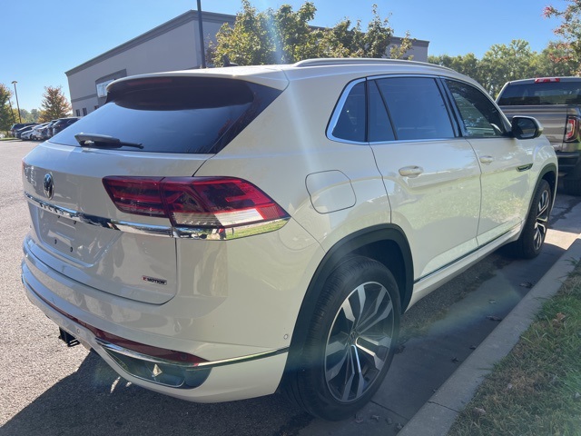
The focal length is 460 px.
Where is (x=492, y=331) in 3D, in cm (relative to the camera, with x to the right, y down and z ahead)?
(144, 81, 331)

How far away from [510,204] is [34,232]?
11.9 feet

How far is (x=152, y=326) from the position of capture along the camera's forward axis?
188cm

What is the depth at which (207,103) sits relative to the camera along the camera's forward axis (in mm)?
2176

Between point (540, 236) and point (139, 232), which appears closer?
point (139, 232)

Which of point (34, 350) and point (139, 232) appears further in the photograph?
point (34, 350)

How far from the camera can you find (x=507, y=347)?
116 inches

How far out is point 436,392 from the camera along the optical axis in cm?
256

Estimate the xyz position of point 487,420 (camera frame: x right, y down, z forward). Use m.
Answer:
(0.97, 0.99, 2.29)

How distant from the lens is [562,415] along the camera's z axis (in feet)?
7.47

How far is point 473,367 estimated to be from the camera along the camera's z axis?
275cm

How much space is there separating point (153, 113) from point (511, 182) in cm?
302

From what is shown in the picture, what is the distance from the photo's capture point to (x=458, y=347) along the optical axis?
10.9 ft

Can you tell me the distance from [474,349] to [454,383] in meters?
0.77

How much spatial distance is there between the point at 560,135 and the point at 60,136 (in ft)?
24.5

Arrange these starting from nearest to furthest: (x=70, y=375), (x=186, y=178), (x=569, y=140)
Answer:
(x=186, y=178)
(x=70, y=375)
(x=569, y=140)

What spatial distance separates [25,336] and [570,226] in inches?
252

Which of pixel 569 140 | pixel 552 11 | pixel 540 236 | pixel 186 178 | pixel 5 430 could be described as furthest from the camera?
pixel 552 11

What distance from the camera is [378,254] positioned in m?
2.73

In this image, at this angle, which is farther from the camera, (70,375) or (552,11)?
(552,11)

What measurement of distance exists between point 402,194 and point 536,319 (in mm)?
1550

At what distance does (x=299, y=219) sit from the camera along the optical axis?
1.96 m

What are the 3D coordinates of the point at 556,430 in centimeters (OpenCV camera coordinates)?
(125, 99, 218)
